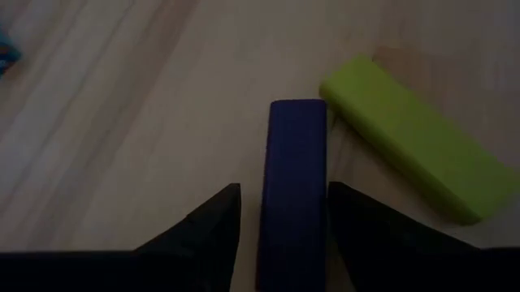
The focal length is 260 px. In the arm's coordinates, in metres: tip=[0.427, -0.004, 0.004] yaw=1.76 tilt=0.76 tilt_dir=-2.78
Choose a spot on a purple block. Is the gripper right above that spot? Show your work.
Purple block: pixel (296, 174)
Going straight down, the gripper lands at: (286, 194)
Gap right in the image ≈ 0.005 m
Gap up in the image ≈ 0.003 m
Image right, in the arm's axes = (cos(yaw), sin(yaw)) = (cos(1.76), sin(1.76)) = (-0.188, 0.982)
Image up, in the arm's axes = (-sin(yaw), cos(yaw)) = (-0.982, -0.188)
Move = gap right × image right + gap up × image up = 0.005 × (-0.188, 0.982) + 0.003 × (-0.982, -0.188) = (-0.004, 0.004) m
Target = tip + move = (0.427, -0.004) + (-0.004, 0.004) = (0.423, 0.000) m
Distance to move = √((-0.004)² + 0.004²) = 0.006 m
Lined up (within 0.02 m)? 0.006 < 0.02, so yes
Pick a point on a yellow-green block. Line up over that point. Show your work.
Yellow-green block: pixel (410, 154)
Going straight down, the gripper lands at: (286, 194)
Gap right in the image ≈ 0.047 m
Gap up in the image ≈ 0.009 m
Image right, in the arm's axes = (cos(yaw), sin(yaw)) = (cos(1.76), sin(1.76)) = (-0.188, 0.982)
Image up, in the arm's axes = (-sin(yaw), cos(yaw)) = (-0.982, -0.188)
Move = gap right × image right + gap up × image up = 0.047 × (-0.188, 0.982) + 0.009 × (-0.982, -0.188) = (-0.018, 0.044) m
Target = tip + move = (0.427, -0.004) + (-0.018, 0.044) = (0.409, 0.040) m
Distance to move = √((-0.018)² + 0.044²) = 0.048 m
Lined up to begin with (within 0.02 m)? 0.048 ≥ 0.02, so no
